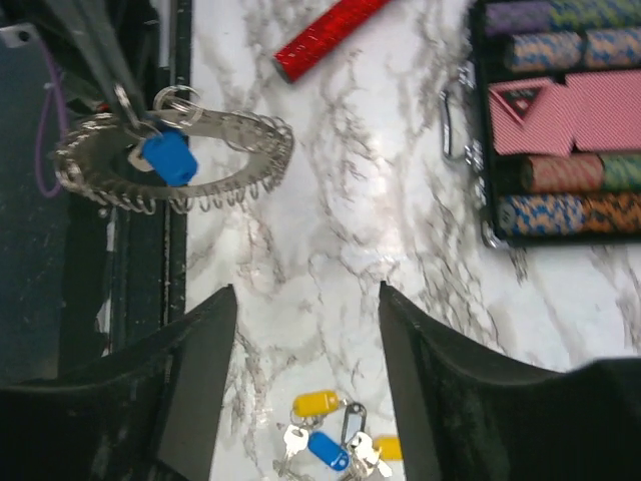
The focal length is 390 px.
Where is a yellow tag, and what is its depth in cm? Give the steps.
Location: (318, 403)
Endpoints: (294, 407), (339, 400)
Span in pixels = √((339 - 294)² + (407 - 400)²) = 46 px
Physical span ≈ 4.9 cm
Depth = focal length × physical span / span in pixels = 390 × 4.9 / 46 = 41.5 cm
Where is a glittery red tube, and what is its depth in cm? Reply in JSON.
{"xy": [333, 27], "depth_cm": 47.1}
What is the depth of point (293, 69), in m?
0.468
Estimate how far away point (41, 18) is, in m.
0.190
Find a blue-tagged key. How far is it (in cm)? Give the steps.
Location: (165, 150)
Endpoints: (154, 136), (190, 179)
Span in pixels = √((190 - 154)² + (179 - 136)²) = 56 px
Physical span ≈ 2.7 cm
Depth = focal length × physical span / span in pixels = 390 × 2.7 / 56 = 18.8 cm
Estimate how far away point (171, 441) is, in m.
0.083
